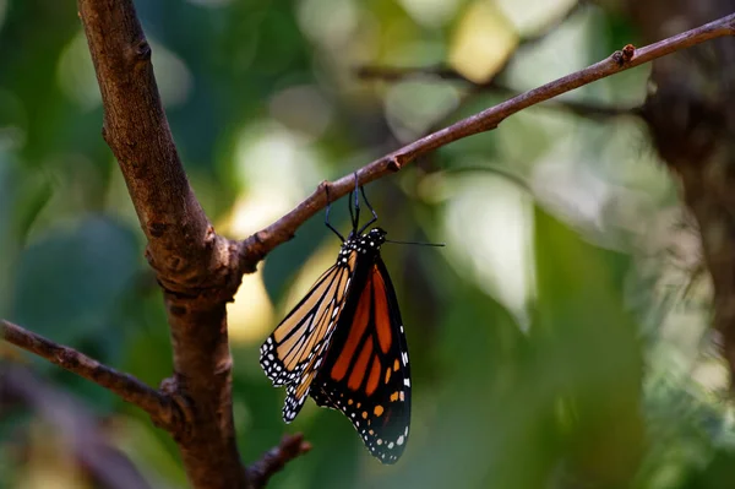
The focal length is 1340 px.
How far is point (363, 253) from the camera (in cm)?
37.1
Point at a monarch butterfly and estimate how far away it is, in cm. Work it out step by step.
Location: (348, 344)
Opposite edges: (355, 175), (373, 455)
Span in pixels = sqrt((373 - 355)**2 + (455 - 175)**2) = 281 px
Actual span ~ 7.5 cm
Depth = focal length * actual span / span in pixels = 1340 * 7.5 / 281 = 35.8 cm
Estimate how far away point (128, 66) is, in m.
0.256
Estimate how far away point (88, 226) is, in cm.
40.7
